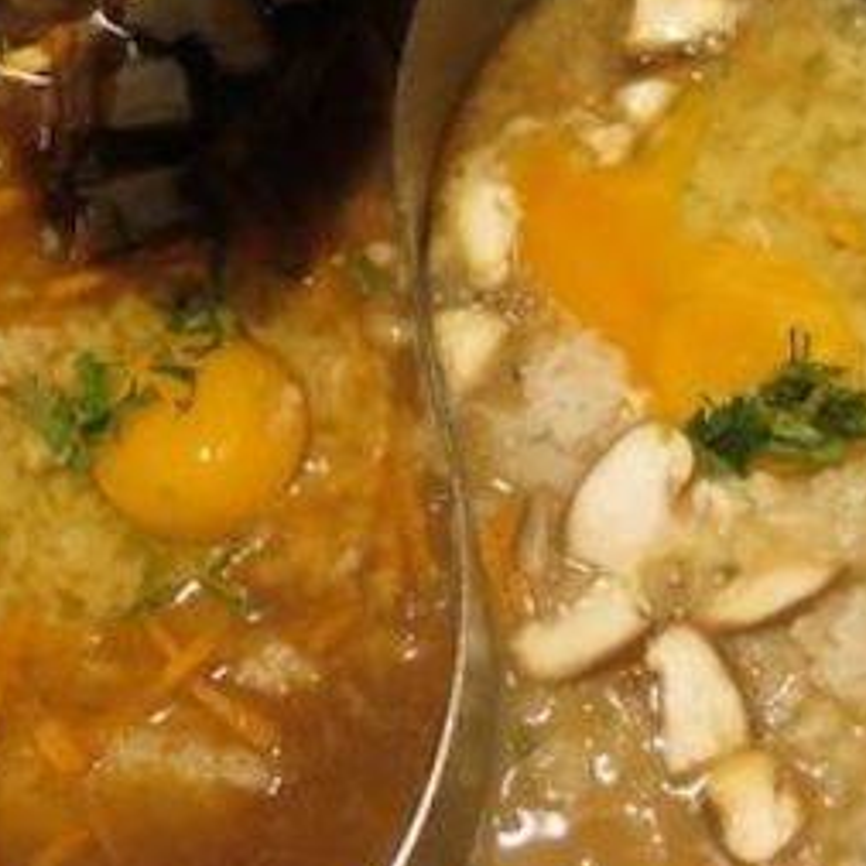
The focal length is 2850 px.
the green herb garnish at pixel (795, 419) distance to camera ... 0.494m.
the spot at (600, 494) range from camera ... 0.494m.
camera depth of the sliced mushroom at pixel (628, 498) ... 0.492m.
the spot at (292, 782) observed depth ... 0.489m.
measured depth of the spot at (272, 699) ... 0.493m.
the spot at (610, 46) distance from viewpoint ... 0.533m.
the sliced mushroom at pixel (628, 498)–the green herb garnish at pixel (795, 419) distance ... 0.032m.
